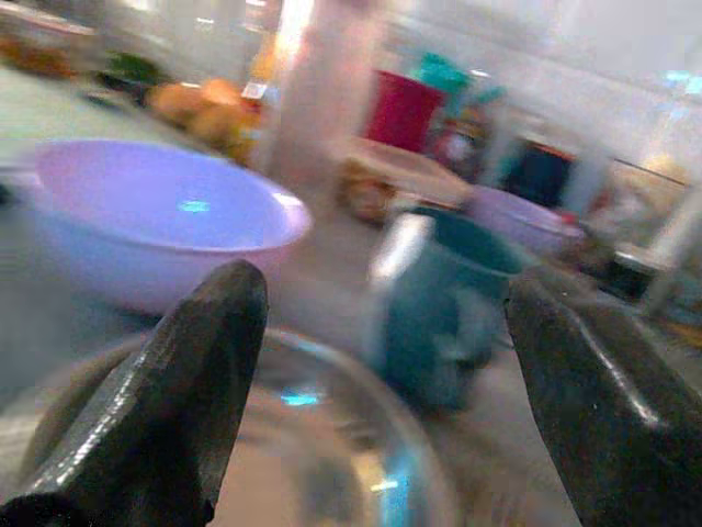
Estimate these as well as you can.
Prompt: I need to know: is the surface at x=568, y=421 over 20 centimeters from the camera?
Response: No

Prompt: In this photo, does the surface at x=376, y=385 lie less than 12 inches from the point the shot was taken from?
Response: Yes

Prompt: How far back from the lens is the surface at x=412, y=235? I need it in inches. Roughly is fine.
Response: 9 inches

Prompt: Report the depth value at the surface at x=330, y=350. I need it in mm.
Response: 225 millimeters

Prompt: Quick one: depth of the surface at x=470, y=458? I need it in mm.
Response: 223 millimeters

